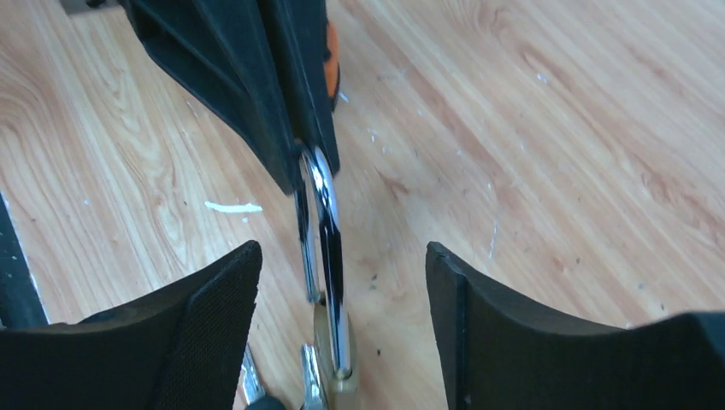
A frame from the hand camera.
what is distance of the spot at pixel (374, 338) to the camera
Measure in centimeters. Round it.
=> Approximately 20 centimeters.
what is distance of the spot at pixel (98, 207) to the camera
Measure in centimeters. Round it.
=> Approximately 22 centimeters.
what is distance of the spot at pixel (428, 217) to the camera
Measure in centimeters. Round it.
=> Approximately 23 centimeters.
what is distance of the spot at pixel (610, 122) to the camera
Measure in centimeters. Round it.
=> Approximately 27 centimeters.
what is distance of the spot at pixel (214, 225) to the camera
Measure in centimeters. Round it.
=> Approximately 22 centimeters.
what is distance of the spot at pixel (242, 43) to the camera
Measure in centimeters. Round it.
=> Approximately 10 centimeters.
Compute the depth of the spot at pixel (155, 216) in camera coordinates. Measure in centimeters. Round it.
=> Approximately 22 centimeters.
